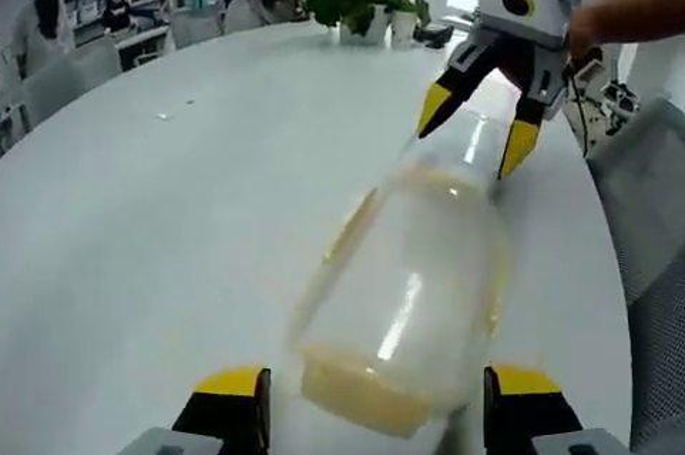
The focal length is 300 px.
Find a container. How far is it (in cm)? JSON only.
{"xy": [395, 317], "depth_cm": 16.7}
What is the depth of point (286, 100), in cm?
37.6
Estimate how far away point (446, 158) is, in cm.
30.5
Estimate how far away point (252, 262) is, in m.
0.181
